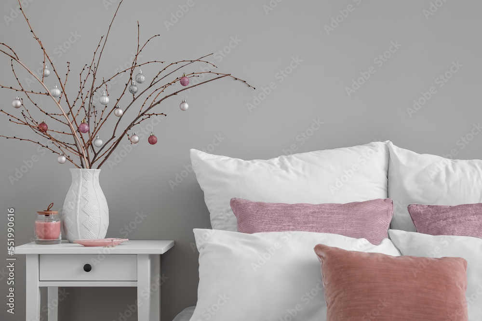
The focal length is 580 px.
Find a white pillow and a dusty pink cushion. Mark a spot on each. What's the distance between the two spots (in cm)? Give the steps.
White pillow: pixel (292, 179), depth: about 186.8 cm
Dusty pink cushion: pixel (316, 218), depth: about 171.8 cm
Difference in the image plane: about 12.3 cm
Depth difference = 186.8 - 171.8 = 15.0 cm
Straight-line distance = sqrt(difference in the image plane^2 + depth difference^2) = sqrt(12.3^2 + 15.0^2) = 19.4 cm
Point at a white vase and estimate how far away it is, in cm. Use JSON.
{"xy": [85, 207], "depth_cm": 191.4}
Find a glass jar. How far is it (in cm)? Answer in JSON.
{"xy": [47, 227], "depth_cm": 187.9}
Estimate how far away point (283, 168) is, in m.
1.904
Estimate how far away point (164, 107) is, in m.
2.106
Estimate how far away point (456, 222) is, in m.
1.699
